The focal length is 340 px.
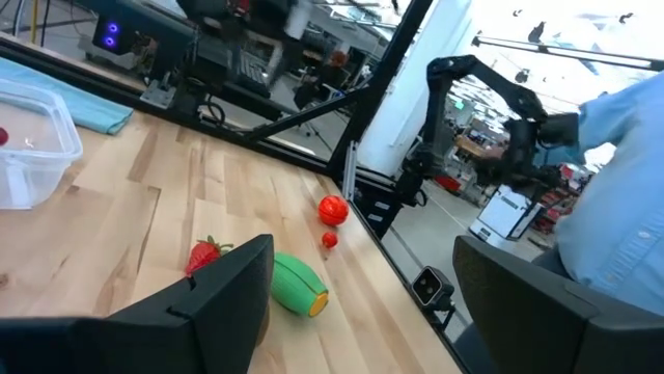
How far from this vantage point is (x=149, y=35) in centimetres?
89.0

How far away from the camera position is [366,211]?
908mm

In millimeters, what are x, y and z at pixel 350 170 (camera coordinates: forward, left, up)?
(802, -36, 46)

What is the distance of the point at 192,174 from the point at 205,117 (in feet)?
0.813

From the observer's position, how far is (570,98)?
378.6cm

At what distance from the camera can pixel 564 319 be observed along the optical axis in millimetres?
62

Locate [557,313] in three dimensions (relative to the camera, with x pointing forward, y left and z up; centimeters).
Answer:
(6.4, -4.3, -2.3)

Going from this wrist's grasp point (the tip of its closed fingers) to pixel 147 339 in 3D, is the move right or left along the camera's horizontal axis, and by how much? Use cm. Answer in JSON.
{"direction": "left", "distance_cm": 3.6}

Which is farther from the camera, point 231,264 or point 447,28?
point 447,28

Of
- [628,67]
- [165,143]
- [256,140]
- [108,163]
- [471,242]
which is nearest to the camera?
[471,242]

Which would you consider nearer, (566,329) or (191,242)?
(566,329)

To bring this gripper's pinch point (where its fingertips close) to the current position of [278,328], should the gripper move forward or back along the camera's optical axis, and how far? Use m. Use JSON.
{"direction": "forward", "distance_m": 0.224}

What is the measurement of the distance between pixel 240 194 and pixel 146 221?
0.584ft

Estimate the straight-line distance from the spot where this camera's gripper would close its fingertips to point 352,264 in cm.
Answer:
41.7

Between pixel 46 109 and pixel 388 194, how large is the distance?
716 mm

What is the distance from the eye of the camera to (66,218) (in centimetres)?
33.5

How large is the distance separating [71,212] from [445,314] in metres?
0.490

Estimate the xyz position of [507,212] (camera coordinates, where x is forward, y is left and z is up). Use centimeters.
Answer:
(360.0, -186.3, -23.9)

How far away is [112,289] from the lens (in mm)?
287

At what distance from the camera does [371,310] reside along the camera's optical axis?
17.04 inches

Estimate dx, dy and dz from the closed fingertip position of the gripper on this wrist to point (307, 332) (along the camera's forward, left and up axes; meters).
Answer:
(0.238, 0.038, -0.129)

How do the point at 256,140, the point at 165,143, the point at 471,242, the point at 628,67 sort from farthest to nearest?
the point at 628,67 > the point at 256,140 > the point at 165,143 > the point at 471,242

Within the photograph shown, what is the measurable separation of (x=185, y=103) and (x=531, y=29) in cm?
462.8

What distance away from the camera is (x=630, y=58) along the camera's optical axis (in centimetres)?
334.5

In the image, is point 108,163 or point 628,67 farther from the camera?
point 628,67

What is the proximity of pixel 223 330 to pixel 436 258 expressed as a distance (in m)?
2.973

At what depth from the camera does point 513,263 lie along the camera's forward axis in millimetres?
83
